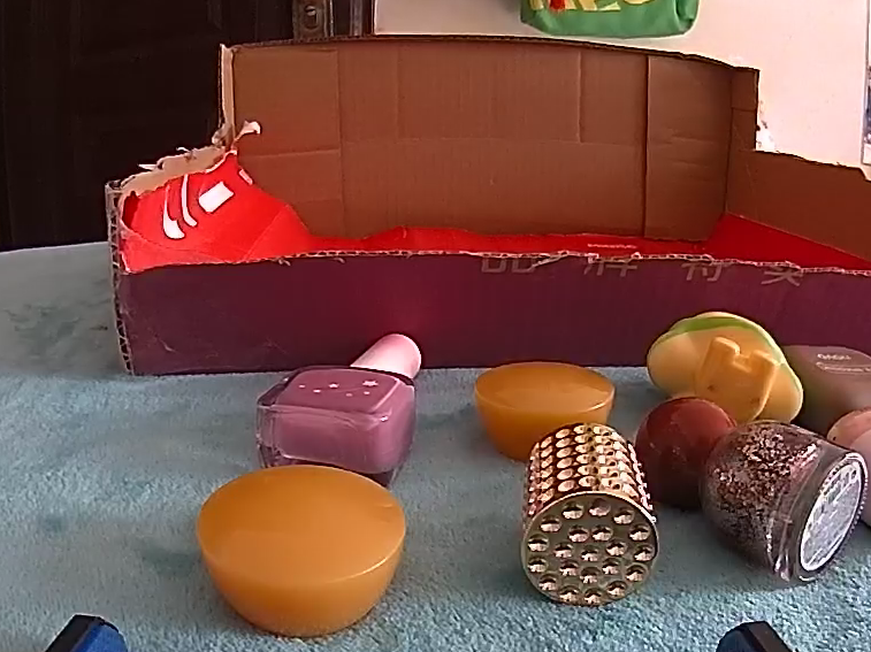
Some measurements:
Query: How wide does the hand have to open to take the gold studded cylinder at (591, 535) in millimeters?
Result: I'd estimate 23 millimeters.
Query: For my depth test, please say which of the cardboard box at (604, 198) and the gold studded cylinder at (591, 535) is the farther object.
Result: The cardboard box is deeper.
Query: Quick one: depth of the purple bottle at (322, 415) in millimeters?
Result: I'd say 165 millimeters.
